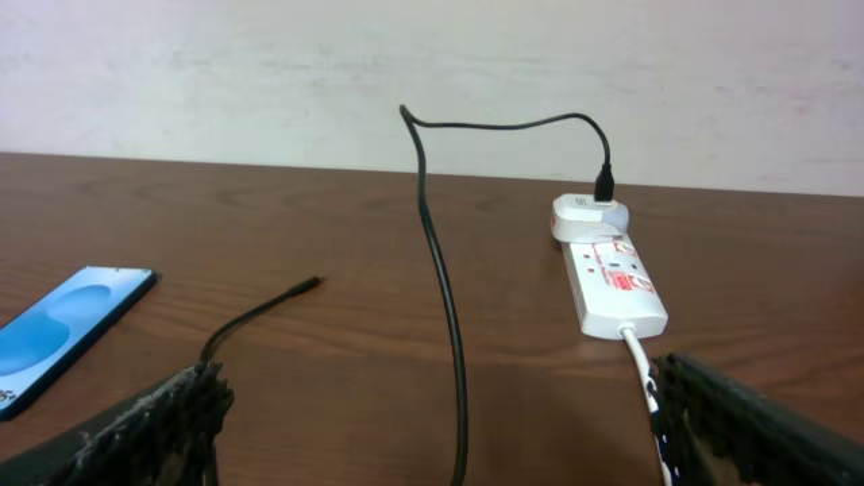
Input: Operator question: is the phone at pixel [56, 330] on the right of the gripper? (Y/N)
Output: N.
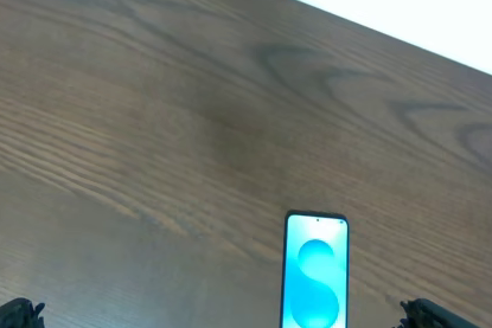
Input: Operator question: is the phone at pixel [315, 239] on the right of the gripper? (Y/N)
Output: Y.
